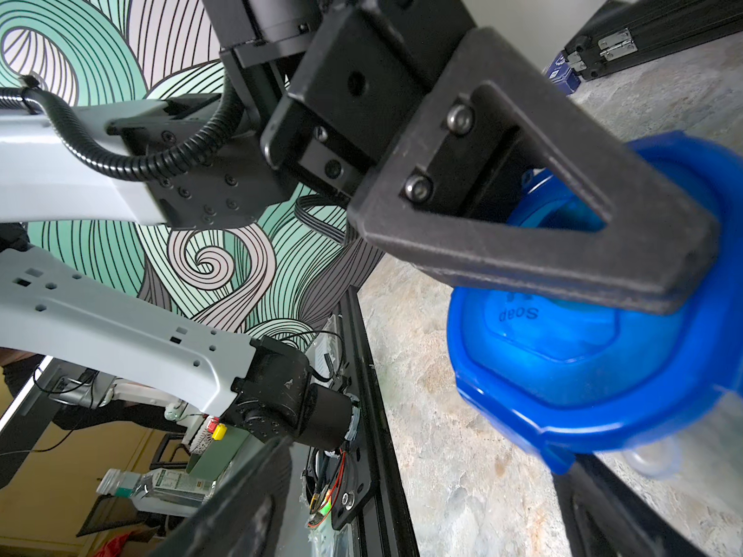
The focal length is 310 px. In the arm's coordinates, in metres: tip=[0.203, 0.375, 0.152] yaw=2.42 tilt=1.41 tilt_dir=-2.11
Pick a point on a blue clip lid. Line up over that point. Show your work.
Blue clip lid: at (584, 378)
Where the gripper would land: (625, 546)
Gap right in the image ≈ 0.053 m (measured in the arm's xy plane; from this camera angle, the point appears left of the landing spot)
Gap up in the image ≈ 0.002 m
Image right, in the arm's axes = (cos(yaw), sin(yaw)) = (cos(2.42), sin(2.42)) = (-0.751, 0.661)
Image up, in the arm's axes = (-sin(yaw), cos(yaw)) = (-0.661, -0.751)
Move = gap right × image right + gap up × image up = 0.053 × (-0.751, 0.661) + 0.002 × (-0.661, -0.751) = (-0.041, 0.034) m
New position = tip + move = (0.203, 0.375) + (-0.041, 0.034) = (0.162, 0.409) m
Length of the move = √((-0.041)² + 0.034²) = 0.053 m
Lined up already (within 0.02 m)? 0.053 ≥ 0.02, so no
